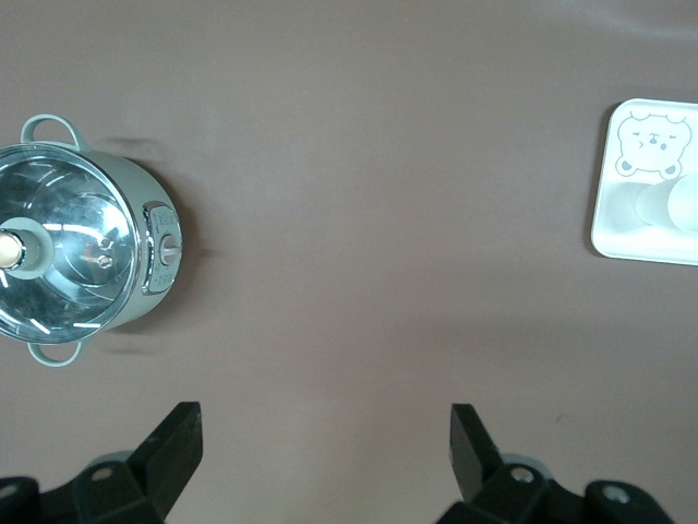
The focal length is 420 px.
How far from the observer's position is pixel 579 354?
0.636 metres

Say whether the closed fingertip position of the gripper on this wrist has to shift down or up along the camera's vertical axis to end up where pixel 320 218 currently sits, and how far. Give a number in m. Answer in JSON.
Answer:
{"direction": "up", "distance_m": 0.132}

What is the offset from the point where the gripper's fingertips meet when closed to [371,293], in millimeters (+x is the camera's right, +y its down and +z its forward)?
(39, -23, 469)

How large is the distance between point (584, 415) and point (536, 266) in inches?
9.69

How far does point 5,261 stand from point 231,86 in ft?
1.165

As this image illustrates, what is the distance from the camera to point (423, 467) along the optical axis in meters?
0.666

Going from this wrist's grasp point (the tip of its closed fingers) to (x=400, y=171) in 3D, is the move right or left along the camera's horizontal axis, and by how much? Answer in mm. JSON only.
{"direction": "right", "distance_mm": 80}

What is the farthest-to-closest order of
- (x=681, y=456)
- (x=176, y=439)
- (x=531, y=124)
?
(x=681, y=456), (x=531, y=124), (x=176, y=439)

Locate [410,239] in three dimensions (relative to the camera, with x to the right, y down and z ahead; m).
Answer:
(0.085, -0.040, 0.622)

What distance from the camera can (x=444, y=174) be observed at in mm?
609

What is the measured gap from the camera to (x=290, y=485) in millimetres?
678

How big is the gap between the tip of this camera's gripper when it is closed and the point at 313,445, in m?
0.552

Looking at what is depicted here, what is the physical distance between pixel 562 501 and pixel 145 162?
66.3 cm

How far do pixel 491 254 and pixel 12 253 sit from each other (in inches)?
23.35

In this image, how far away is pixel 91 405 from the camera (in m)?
0.671

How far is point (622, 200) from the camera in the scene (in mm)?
601

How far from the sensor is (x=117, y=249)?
557 millimetres

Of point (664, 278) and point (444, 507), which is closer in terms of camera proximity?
point (664, 278)

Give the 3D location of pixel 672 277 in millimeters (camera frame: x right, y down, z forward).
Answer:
(472, 16, 618)

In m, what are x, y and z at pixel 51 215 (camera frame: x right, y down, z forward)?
(-0.406, -0.069, 0.566)

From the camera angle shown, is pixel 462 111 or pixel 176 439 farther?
pixel 462 111

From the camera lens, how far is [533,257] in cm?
62.0

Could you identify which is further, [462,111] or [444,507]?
[444,507]

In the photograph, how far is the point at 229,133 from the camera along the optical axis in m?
0.610

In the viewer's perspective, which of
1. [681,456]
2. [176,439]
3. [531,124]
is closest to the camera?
[176,439]

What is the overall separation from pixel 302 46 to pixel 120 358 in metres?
0.546

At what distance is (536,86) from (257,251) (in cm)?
46.3
